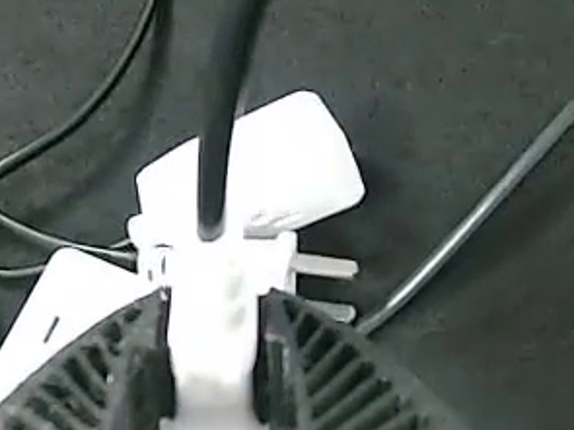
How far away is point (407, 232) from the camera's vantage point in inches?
8.36

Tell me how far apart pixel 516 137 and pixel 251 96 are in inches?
2.78

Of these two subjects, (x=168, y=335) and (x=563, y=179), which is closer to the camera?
(x=168, y=335)

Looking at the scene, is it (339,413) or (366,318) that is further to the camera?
(366,318)

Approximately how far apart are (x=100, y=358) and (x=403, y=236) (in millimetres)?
109

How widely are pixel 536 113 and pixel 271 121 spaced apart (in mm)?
66

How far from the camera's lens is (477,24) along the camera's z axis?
0.756 feet

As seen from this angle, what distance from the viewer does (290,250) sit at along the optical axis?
7.68 inches

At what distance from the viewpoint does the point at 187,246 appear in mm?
125

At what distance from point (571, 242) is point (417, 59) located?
63 millimetres

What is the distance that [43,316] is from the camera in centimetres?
19.3

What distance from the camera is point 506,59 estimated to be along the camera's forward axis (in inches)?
8.84

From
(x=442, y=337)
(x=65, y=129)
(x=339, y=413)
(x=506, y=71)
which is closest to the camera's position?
(x=339, y=413)

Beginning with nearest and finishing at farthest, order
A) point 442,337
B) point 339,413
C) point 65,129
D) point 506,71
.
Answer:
point 339,413
point 442,337
point 506,71
point 65,129

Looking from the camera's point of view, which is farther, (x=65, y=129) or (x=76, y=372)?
(x=65, y=129)

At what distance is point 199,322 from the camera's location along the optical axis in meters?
0.124

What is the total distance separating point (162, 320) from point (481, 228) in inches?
4.07

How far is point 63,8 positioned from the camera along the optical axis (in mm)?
268

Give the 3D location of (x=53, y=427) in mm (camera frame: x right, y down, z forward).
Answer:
(-27, 24, 102)

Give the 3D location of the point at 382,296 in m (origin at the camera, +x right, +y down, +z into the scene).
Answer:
(0.022, 0.019, 0.207)

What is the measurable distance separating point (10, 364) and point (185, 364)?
83mm

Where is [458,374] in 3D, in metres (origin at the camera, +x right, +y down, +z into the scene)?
(0.038, 0.035, 0.196)

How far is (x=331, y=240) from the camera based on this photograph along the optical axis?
0.216 meters
